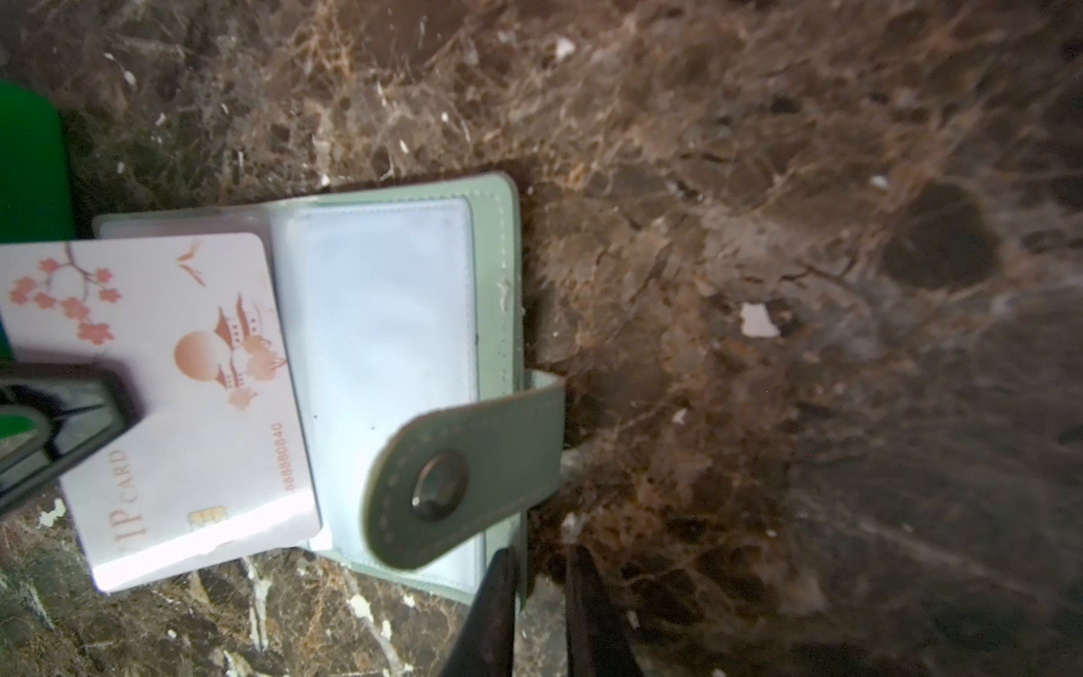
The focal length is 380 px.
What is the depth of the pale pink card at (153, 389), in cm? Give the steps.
Real span ≈ 8.5 cm
Edges: (123, 239), (190, 569)
Span in the image = √((190 − 123)² + (569 − 239)²) = 337 px
Depth = focal length × real span / span in the image = 380 × 8.5 / 337 = 9.6 cm
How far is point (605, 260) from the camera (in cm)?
8.5
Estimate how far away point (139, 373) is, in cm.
9.8
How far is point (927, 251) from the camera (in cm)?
6.7
